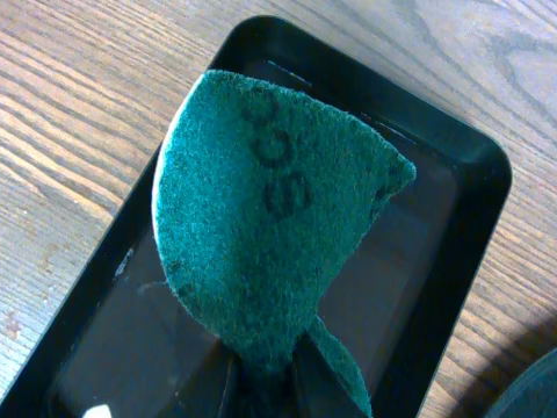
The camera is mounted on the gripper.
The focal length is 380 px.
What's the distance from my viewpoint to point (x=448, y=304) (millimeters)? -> roughly 221 millimeters
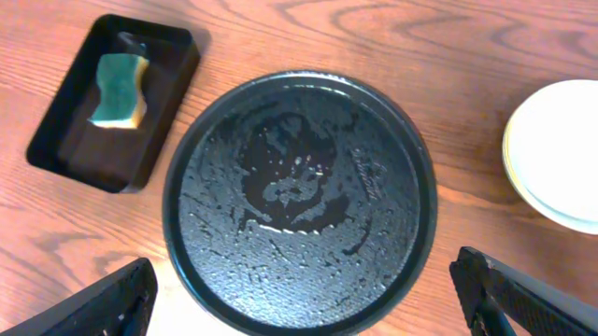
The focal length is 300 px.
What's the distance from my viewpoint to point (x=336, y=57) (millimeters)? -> roughly 463 millimeters
